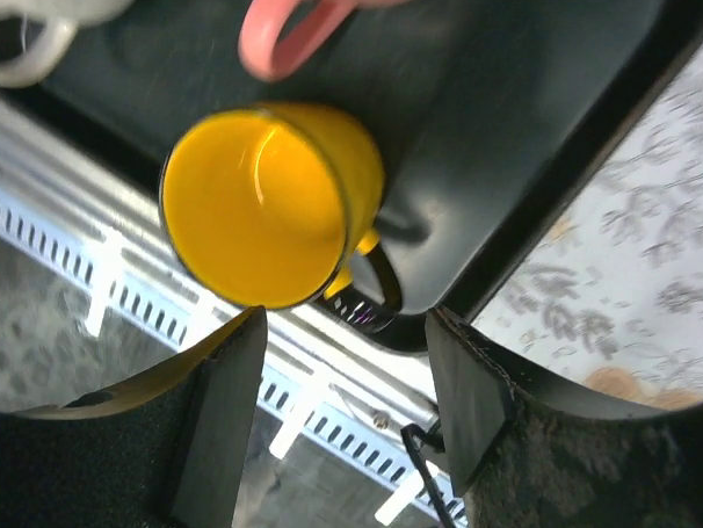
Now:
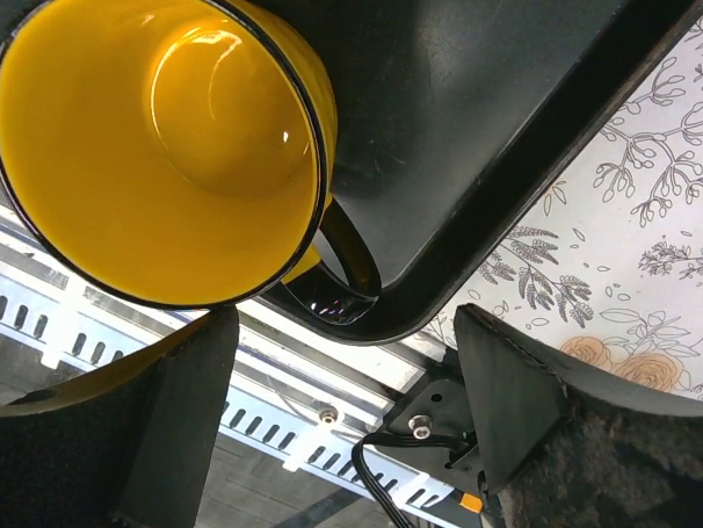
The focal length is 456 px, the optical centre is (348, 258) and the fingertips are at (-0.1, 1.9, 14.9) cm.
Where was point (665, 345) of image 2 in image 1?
[698, 383]
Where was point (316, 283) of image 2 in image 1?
[352, 297]
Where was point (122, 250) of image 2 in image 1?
[230, 270]
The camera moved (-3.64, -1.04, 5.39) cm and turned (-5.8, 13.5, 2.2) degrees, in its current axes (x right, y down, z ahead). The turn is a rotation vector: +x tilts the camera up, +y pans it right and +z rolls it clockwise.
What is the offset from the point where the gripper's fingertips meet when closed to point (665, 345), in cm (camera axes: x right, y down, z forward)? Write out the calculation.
Match in image 1: (698, 383)
Lens distortion: small
Corrected for the turn = (698, 383) rotated by (5.8, -13.5, -2.2) degrees = (549, 312)
Disparity in x = 549 - 665 = -116 px
Pixels from centre = 549 - 348 = 201 px
Depth = (focal length * move right - pixels from centre * move ahead) / disparity = (456 * (-3.64) - 201 * 5.39) / (-116) = (-1659.84 - 1083.39) / (-116) = -2743.23 / (-116) = 23.6 cm
Right of the camera ≈ 16.6 cm
Down from the camera ≈ 4.6 cm
From the fingertips = (right, down, depth) - fingertips = (16.6, 4.6, 23.6) - (-0.1, 1.9, 14.9) = (16.7, 2.7, 8.7) cm
If I closed now, would that point be between the fingertips? no
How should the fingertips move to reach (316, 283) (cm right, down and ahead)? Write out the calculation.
Match in image 1: (352, 297)
Lens distortion: small
Corrected for the turn = (352, 297) rotated by (5.8, -13.5, -2.2) degrees = (244, 253)
Disparity in x = 244 - 316 = -72 px
Pixels from centre = 244 - 348 = -104 px
Depth = (focal length * move right - pixels from centre * move ahead) / disparity = (456 * (-3.64) - (-104) * 5.39) / (-72) = (-1659.84 - (-560.56)) / (-72) = -1099.28 / (-72) = 15.3 cm
Right of the camera = (x - centre x) * depth / focal length = (316 - 348) * 15.3 / 456 = -1.1 cm
Down from the camera = (y - centre y) * depth / focal length = (283 - 258) * 15.3 / 456 = 0.8 cm
From the fingertips = (right, down, depth) - fingertips = (-1.1, 0.8, 15.3) - (-0.1, 1.9, 14.9) = (-1.0, -1.1, 0.4) cm
If I closed now, would that point be between the fingertips? maybe
